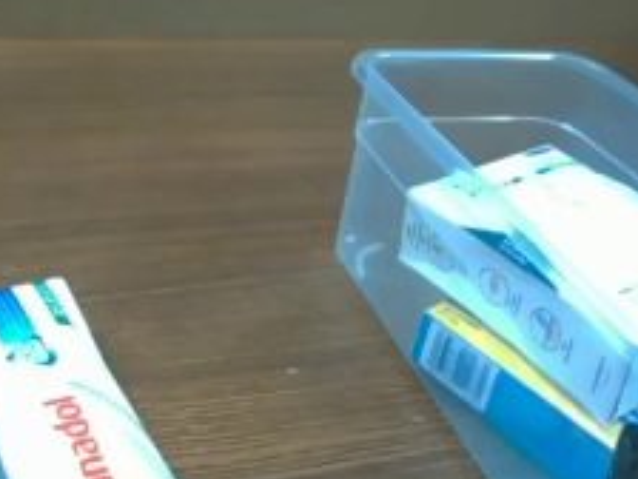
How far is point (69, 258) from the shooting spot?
1.347ft

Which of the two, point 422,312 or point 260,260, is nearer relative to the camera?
point 422,312

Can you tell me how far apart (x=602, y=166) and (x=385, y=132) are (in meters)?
0.119

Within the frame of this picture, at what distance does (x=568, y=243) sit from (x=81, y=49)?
1.187 feet

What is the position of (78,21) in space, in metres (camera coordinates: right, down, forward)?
(-0.163, -0.147, 0.599)

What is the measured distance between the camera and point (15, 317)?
1.073 ft

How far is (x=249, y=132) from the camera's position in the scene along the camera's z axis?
54.3cm

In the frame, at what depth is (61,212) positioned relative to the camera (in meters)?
0.436

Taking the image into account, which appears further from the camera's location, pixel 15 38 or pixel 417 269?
pixel 15 38

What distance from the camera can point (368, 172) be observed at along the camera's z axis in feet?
1.355

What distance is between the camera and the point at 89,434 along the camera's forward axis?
29.1cm

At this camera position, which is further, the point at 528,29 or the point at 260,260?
the point at 528,29

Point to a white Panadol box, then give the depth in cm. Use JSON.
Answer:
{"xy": [64, 440], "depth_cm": 28.6}

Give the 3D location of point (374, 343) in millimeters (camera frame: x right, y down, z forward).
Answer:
(21, 43, 407)

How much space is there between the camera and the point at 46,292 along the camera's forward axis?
34.4 centimetres

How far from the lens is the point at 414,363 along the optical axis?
397mm

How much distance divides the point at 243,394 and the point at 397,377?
0.066 m

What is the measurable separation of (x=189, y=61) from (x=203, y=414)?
319 millimetres
